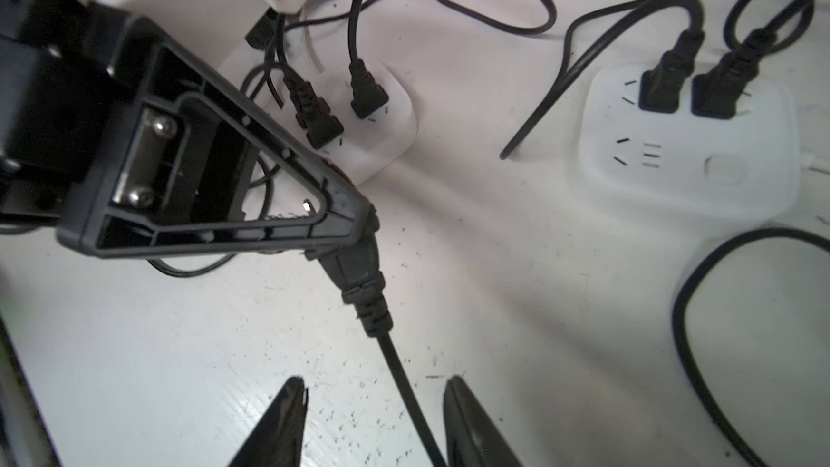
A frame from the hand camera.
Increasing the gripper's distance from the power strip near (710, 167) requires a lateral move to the left.
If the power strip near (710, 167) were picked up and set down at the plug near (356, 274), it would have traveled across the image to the left.
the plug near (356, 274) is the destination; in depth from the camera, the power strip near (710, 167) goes closer
